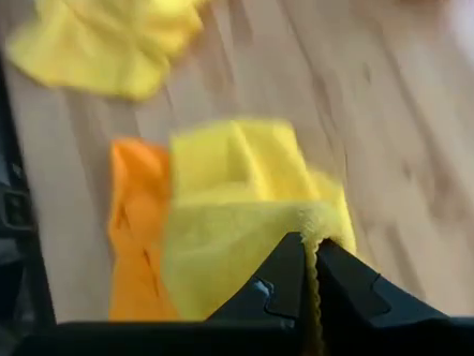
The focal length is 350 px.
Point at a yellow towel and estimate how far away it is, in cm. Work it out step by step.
Location: (100, 46)
Edges: (8, 49), (182, 49)
Apparent size = 182 - 8 = 174 px
Physical size ≈ 21.4 cm
Distance from the camera = focal length * physical size / apparent size = 350 * 21.4 / 174 = 43.0 cm
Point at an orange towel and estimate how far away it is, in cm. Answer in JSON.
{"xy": [141, 301], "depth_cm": 37.8}
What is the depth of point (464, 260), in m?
0.424
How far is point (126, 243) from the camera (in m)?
0.383
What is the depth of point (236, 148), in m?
0.322
